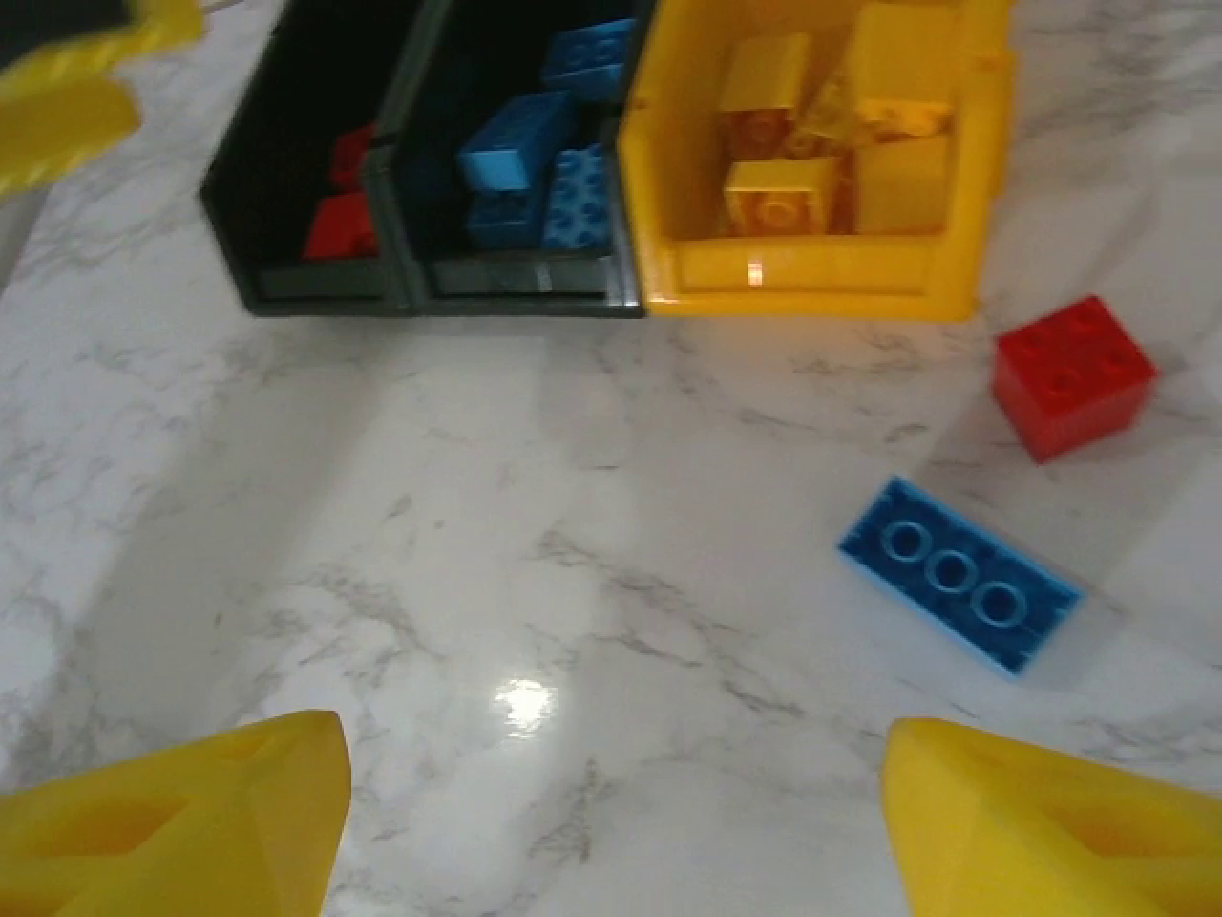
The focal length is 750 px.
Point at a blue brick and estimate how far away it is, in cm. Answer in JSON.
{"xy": [940, 562], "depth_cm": 23.3}
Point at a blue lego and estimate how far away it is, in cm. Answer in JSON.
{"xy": [587, 58], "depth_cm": 37.4}
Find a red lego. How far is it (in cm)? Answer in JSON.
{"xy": [1072, 381], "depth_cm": 21.5}
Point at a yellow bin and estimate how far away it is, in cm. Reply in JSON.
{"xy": [697, 268], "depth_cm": 28.2}
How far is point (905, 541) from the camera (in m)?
0.240
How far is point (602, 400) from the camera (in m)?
0.330
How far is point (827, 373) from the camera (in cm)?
29.2
